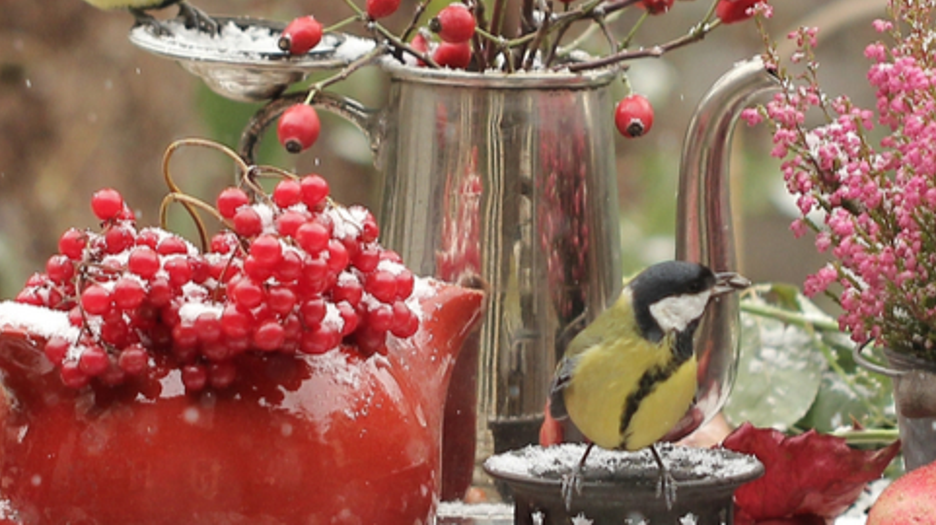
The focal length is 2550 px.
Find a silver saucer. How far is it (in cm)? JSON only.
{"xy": [246, 55], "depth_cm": 111.4}
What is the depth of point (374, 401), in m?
0.973
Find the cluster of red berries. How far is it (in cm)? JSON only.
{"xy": [222, 290], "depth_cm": 95.6}
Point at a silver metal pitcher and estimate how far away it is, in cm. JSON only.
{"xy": [534, 224], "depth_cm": 109.5}
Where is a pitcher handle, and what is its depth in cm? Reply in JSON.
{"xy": [713, 216], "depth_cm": 112.3}
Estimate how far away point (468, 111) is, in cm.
109.0
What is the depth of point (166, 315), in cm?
95.0
